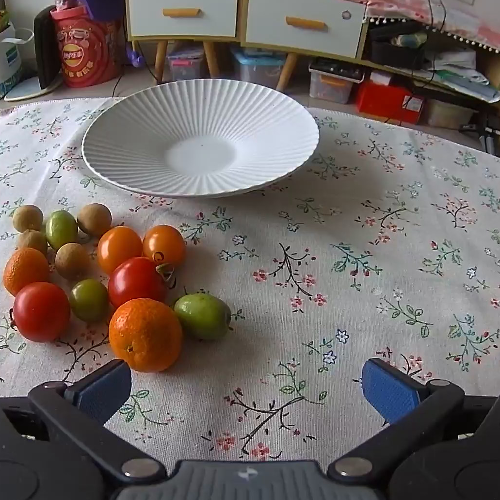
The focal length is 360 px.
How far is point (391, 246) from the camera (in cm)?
27.8
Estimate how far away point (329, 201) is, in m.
0.305
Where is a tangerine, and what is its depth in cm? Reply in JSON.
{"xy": [145, 330], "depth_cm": 17.8}
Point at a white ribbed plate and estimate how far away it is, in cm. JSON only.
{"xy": [188, 137], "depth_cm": 33.8}
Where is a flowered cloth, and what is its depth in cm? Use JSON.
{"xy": [412, 249], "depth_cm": 27.6}
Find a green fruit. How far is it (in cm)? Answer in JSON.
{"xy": [204, 317], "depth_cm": 20.1}
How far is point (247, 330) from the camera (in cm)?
22.3
